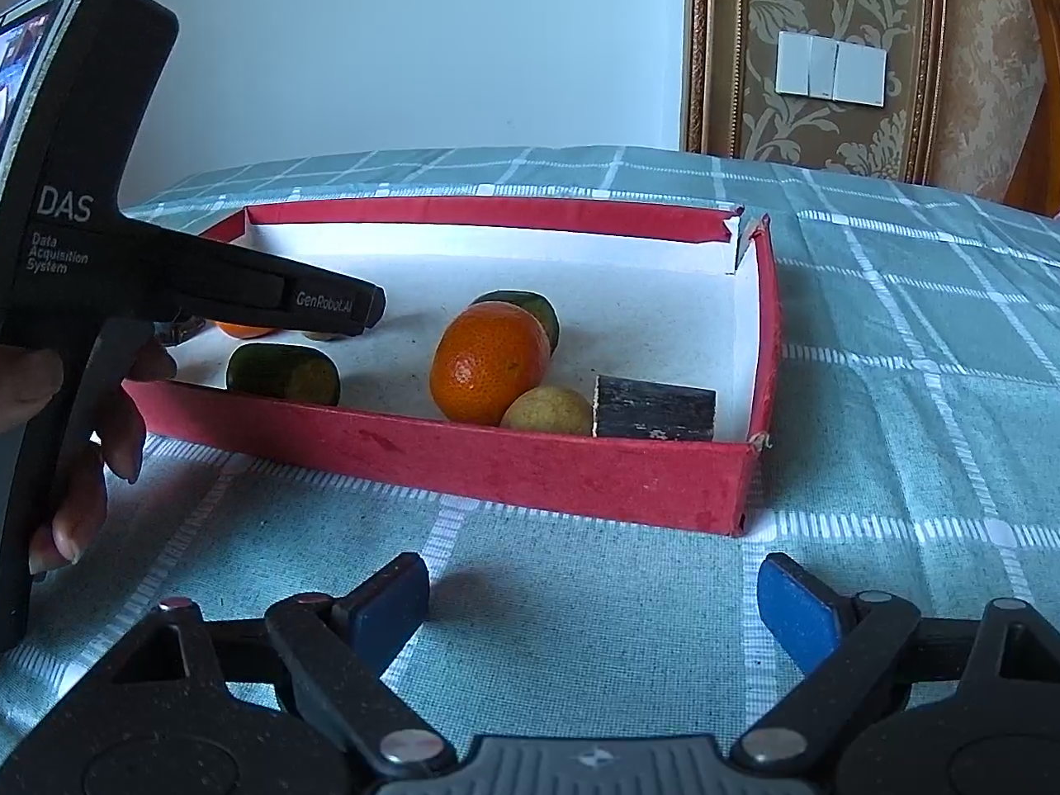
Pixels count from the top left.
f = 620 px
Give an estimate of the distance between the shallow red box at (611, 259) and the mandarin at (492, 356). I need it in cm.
15.3
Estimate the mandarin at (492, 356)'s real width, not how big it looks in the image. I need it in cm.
4.3
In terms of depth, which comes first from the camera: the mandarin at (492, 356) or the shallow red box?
mandarin
